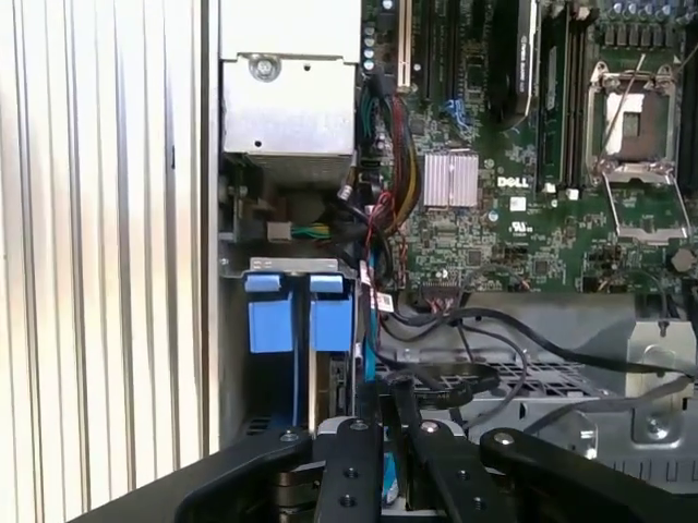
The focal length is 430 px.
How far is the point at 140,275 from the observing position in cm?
36.7

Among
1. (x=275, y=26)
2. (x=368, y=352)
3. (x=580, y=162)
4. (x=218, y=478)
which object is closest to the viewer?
(x=218, y=478)

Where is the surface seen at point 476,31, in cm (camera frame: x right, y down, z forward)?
(10.4, -19.3, 34.9)

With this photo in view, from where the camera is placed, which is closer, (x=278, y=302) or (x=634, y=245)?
(x=278, y=302)

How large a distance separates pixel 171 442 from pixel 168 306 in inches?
4.70

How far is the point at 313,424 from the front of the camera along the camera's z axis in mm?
230

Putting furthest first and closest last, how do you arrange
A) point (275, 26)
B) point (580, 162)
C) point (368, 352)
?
point (580, 162) > point (368, 352) > point (275, 26)

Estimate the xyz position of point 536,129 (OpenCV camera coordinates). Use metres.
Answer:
(0.157, -0.116, 0.360)

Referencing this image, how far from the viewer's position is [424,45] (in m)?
0.346

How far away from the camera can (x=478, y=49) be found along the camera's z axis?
35.1 centimetres

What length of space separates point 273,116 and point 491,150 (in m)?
0.220

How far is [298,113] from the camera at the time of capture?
0.205 meters

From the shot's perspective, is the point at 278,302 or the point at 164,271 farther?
the point at 164,271

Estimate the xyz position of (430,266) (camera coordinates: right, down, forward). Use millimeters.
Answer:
(68, -1, 361)

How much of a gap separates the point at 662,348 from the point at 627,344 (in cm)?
2.3

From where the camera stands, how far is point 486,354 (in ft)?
1.265

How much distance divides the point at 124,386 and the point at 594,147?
0.451m

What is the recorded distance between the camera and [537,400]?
0.291 metres

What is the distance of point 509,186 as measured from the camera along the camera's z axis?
1.187ft

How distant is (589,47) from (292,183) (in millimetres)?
273

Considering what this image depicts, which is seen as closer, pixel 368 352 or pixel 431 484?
pixel 431 484

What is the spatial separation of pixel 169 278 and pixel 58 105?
0.169 m

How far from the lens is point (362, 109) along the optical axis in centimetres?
31.1
